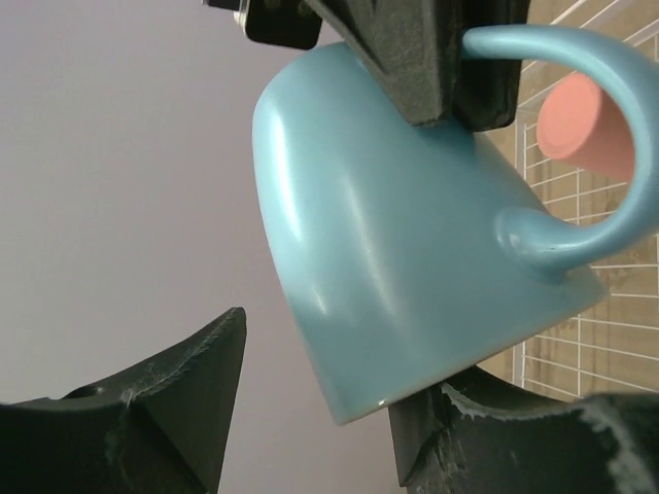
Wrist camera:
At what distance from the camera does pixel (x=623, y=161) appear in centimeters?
27.5
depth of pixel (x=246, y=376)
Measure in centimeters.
59.3
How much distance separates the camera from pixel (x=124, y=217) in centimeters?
57.4
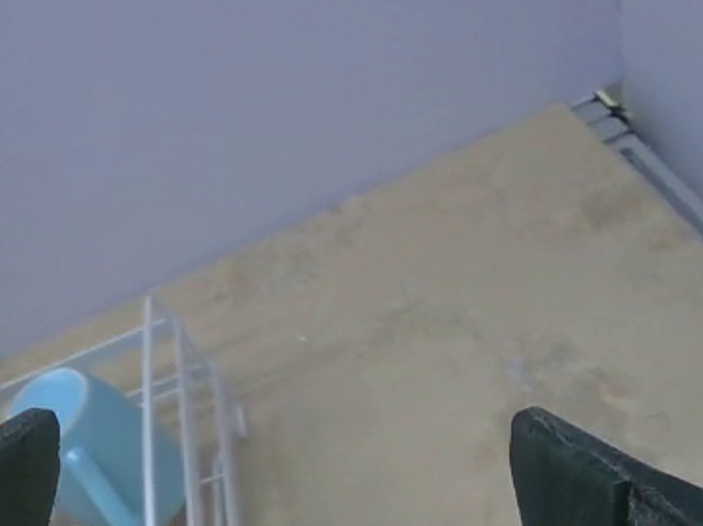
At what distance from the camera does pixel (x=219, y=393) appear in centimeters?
51.7
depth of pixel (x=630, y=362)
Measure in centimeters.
48.9
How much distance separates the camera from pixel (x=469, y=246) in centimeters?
60.5
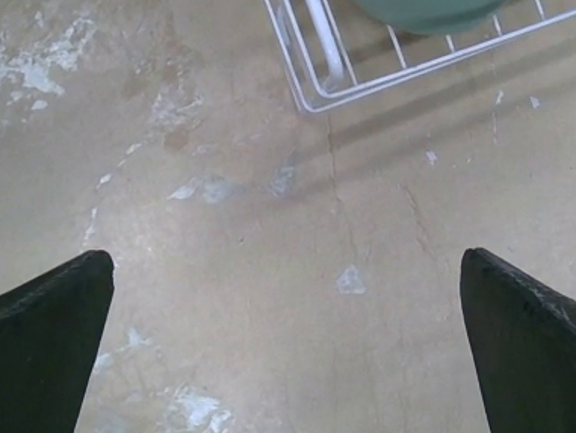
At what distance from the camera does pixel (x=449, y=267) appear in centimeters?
34.3
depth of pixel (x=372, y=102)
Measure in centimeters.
33.1
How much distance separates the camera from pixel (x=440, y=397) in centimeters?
34.9
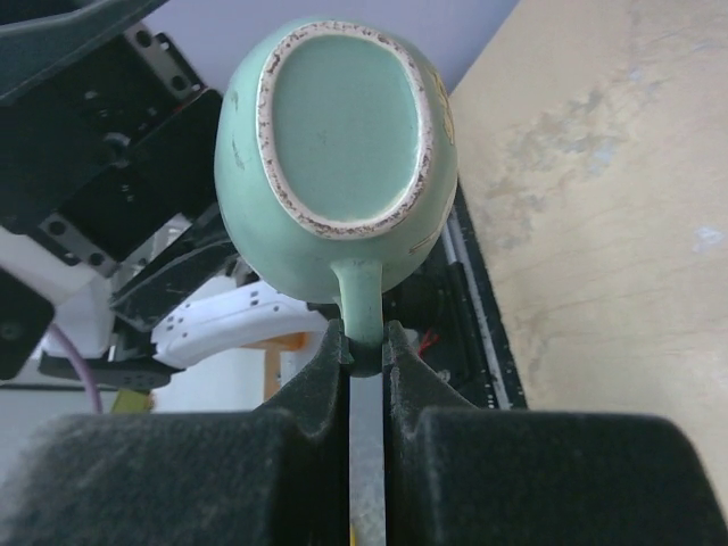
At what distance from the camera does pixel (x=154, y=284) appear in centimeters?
19.5
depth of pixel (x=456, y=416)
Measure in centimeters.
3.4
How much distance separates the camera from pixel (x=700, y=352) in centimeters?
27.3
